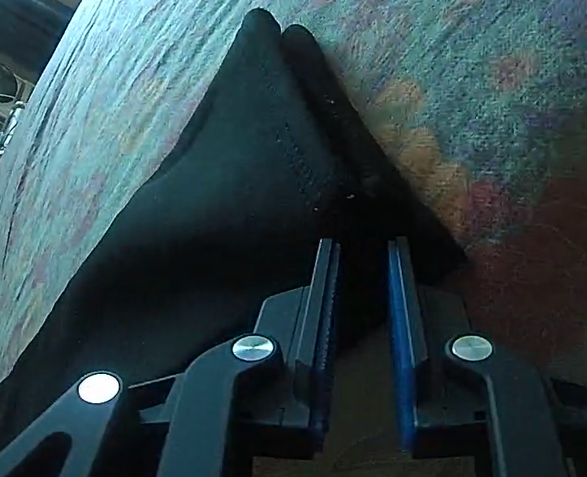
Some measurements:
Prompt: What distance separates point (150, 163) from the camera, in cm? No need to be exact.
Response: From where the picture was taken, point (150, 163) is about 32 centimeters away.

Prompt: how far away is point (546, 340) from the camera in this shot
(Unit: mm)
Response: Point (546, 340) has a depth from the camera of 121 millimeters.

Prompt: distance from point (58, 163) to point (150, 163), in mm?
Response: The real-world distance between point (58, 163) and point (150, 163) is approximately 348 millimeters.

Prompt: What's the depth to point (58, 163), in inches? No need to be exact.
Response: From where the picture was taken, point (58, 163) is about 23 inches away.

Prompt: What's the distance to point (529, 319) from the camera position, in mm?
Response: The camera is separated from point (529, 319) by 124 millimeters.

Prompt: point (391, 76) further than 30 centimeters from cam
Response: No

